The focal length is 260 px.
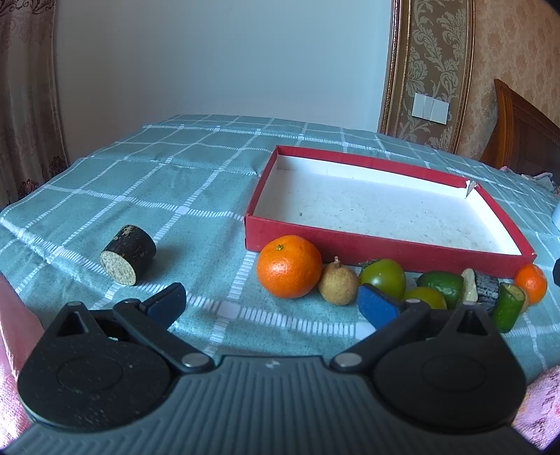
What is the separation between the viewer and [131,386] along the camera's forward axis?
4.4 cm

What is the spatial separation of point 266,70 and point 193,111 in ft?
0.906

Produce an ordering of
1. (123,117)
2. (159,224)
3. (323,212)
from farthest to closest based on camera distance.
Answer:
(123,117)
(323,212)
(159,224)

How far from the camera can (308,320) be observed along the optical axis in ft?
0.513

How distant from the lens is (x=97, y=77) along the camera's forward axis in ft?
2.183

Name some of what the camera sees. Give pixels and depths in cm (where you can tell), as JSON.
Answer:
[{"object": "shallow red box", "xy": [385, 245], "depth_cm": 17.7}, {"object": "curtain", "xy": [24, 105]}, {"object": "small orange", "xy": [531, 281]}, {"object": "green tomato", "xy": [383, 276], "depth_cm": 15.4}, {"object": "dark cut chunk", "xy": [128, 255], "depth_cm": 15.5}, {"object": "green cut cylinder", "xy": [509, 307]}]

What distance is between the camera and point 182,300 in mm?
123

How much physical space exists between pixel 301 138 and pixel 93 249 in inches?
16.25

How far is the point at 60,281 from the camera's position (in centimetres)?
15.4

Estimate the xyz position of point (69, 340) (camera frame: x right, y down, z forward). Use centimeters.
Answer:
(-6.0, 3.5, 5.4)

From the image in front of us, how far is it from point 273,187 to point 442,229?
0.204 m

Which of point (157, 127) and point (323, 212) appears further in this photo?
point (157, 127)

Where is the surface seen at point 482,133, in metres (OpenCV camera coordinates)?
(0.953, -0.399, 0.845)

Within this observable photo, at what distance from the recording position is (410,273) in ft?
0.630

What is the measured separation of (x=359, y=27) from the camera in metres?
0.642

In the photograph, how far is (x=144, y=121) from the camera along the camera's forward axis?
78.8 cm

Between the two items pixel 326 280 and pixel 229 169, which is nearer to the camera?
pixel 326 280

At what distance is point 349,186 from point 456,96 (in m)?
0.836
